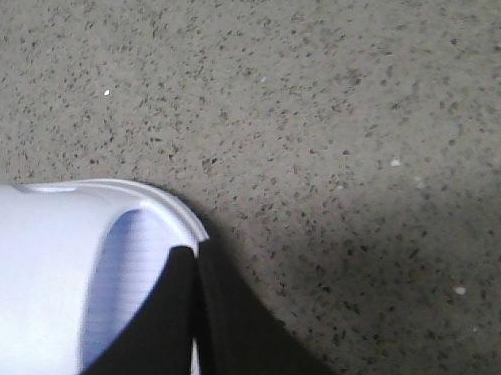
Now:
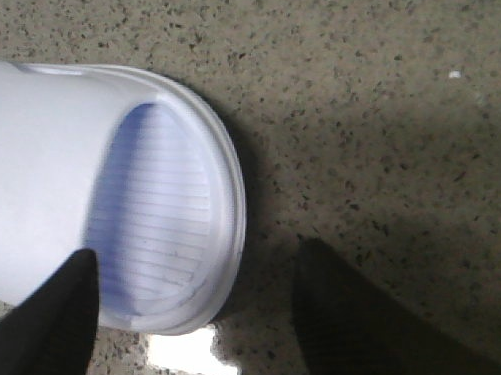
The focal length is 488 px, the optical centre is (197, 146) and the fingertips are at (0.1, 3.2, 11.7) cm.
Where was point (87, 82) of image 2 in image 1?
[79, 197]
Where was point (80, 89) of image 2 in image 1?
[73, 204]
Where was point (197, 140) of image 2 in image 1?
[179, 239]
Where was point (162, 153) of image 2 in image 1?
[149, 254]
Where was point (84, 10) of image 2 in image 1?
[76, 133]
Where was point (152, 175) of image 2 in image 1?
[142, 275]
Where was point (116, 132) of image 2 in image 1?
[106, 238]
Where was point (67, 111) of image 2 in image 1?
[62, 224]
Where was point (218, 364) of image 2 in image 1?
out of view
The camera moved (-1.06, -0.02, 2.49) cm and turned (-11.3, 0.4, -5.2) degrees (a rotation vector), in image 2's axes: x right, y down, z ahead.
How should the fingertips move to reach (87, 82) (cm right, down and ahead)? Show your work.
In image 1: (79, 197)
Lens distortion: small
Corrected for the turn = (79, 197) rotated by (11.3, -0.4, 5.2) degrees = (75, 89)
Disparity in x = 75 − 87 = -12 px
Pixels from centre = 75 − 197 = -122 px
Depth = (focal length × move right − pixels from centre × move ahead) / disparity = (488 × (-1.06) − (-122) × 2.49) / (-12) = (-517.28 − (-303.78)) / (-12) = -213.5 / (-12) = 17.8 cm
Right of the camera = (x − centre x) × depth / focal length = (87 − 197) × 17.8 / 488 = -4.0 cm
Down from the camera = (y − centre y) × depth / focal length = (82 − 146) × 17.8 / 488 = -2.3 cm
From the fingertips = (right, down, depth) − fingertips = (-4.0, -2.3, 17.8) − (0.1, 3.2, 11.7) = (-4.1, -5.5, 6.1) cm
Is that point where the fingertips would close? no
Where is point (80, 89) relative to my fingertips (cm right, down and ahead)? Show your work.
In image 1: (73, 204)
Lens distortion: small
Corrected for the turn = (73, 204) rotated by (11.3, -0.4, 5.2) degrees = (69, 96)
Disparity in x = 69 − 80 = -11 px
Pixels from centre = 69 − 197 = -128 px
Depth = (focal length × move right − pixels from centre × move ahead) / disparity = (488 × (-1.06) − (-128) × 2.49) / (-11) = (-517.28 − (-318.72)) / (-11) = -198.56 / (-11) = 18.1 cm
Right of the camera = (x − centre x) × depth / focal length = (80 − 197) × 18.1 / 488 = -4.3 cm
Down from the camera = (y − centre y) × depth / focal length = (89 − 146) × 18.1 / 488 = -2.1 cm
From the fingertips = (right, down, depth) − fingertips = (-4.3, -2.1, 18.1) − (0.1, 3.2, 11.7) = (-4.4, -5.3, 6.4) cm
Is that point where the fingertips would close? no
